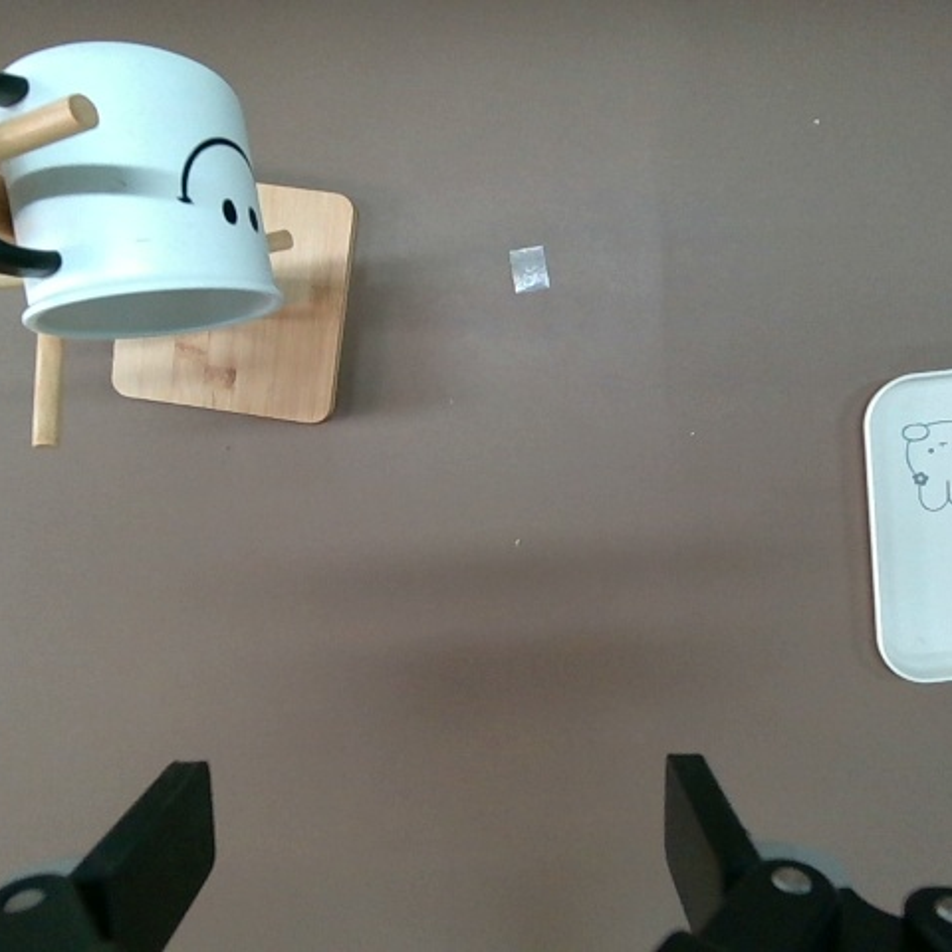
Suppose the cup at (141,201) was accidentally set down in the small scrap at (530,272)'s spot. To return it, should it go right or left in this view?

left

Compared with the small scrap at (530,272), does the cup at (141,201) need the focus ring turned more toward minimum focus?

yes

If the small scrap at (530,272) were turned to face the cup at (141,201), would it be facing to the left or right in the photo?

left

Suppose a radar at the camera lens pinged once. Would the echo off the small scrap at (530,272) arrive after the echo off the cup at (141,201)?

yes

